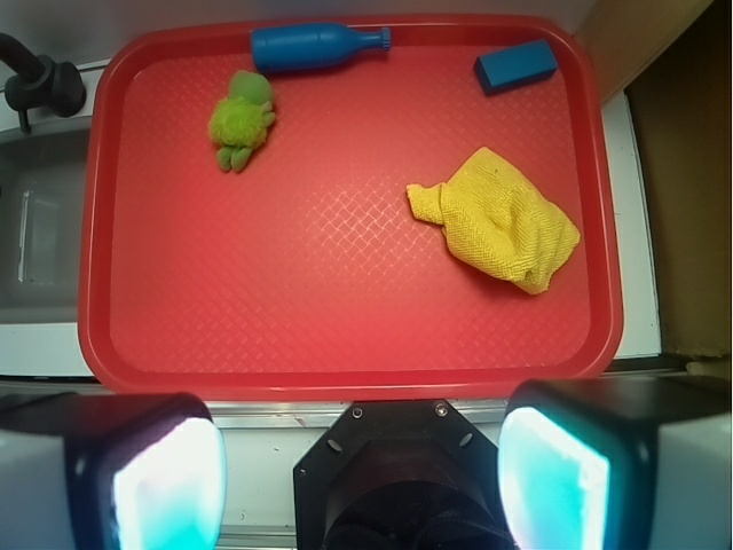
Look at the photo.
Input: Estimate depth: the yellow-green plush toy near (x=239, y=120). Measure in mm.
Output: 313mm
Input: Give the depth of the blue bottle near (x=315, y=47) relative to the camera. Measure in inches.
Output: 12.6in
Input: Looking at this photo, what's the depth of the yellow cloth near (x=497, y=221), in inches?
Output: 11.6in
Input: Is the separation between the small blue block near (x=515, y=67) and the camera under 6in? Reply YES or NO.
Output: NO
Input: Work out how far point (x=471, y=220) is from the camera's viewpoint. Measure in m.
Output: 0.295m
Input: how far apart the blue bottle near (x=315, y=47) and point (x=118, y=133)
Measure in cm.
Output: 20.0cm
